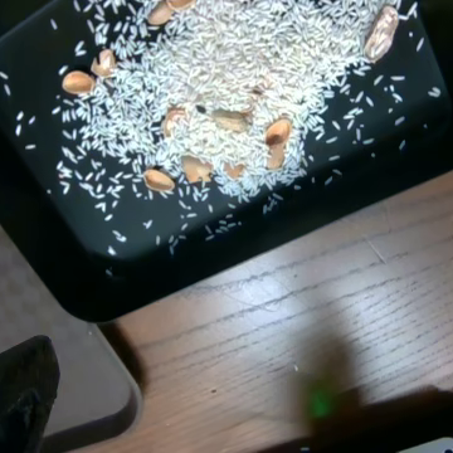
Straight-line range from the fingertips to the black tray at pixel 101,285: 215 millimetres.
